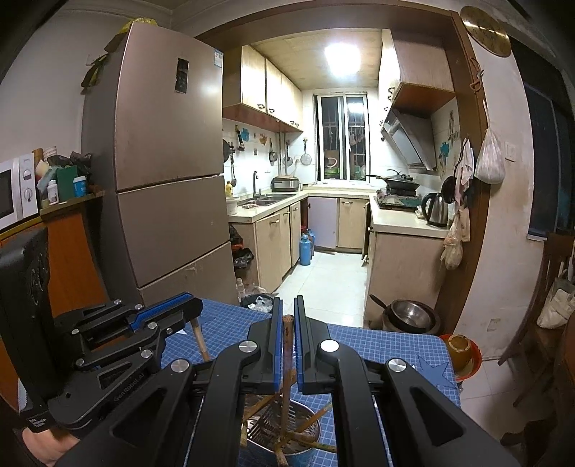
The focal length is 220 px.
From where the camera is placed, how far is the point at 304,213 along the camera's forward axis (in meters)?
2.848

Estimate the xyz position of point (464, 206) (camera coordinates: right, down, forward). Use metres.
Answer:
(0.914, -0.200, 0.855)

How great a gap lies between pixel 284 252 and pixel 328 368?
2.064 meters

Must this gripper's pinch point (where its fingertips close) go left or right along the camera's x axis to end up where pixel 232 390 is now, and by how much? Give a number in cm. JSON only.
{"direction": "left", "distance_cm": 1.7}

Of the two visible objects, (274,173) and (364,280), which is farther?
(274,173)

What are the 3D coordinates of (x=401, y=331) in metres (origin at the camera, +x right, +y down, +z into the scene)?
(0.647, 0.486, 1.057)

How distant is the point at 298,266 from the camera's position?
8.496 feet

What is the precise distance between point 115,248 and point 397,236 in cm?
142.0

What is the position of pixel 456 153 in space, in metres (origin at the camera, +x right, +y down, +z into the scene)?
(1.086, -0.587, 1.015)

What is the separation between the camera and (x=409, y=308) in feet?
4.012

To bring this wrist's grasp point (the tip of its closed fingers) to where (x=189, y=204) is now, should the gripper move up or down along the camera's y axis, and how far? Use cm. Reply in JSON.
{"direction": "up", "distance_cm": 20.2}

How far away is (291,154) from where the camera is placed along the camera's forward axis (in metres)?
3.078

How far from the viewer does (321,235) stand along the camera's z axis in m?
2.908

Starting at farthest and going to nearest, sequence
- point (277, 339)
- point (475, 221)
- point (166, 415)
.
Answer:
1. point (475, 221)
2. point (277, 339)
3. point (166, 415)

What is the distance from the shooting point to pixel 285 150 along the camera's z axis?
10.064 ft

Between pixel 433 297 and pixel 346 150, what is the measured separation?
245.6cm

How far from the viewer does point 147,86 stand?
520 mm

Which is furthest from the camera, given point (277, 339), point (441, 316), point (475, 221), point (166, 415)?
point (441, 316)

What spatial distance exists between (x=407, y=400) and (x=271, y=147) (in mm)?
3129

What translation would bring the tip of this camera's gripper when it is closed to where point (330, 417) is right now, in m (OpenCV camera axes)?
(0.075, 0.266, 0.165)

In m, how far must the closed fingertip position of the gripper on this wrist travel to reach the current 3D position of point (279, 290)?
1.993

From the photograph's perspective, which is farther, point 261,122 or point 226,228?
point 261,122

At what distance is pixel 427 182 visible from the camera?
164.6 centimetres

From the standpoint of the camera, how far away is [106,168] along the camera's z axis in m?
0.563

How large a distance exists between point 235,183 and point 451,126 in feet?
6.587

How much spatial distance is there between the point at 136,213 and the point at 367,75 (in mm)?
2784
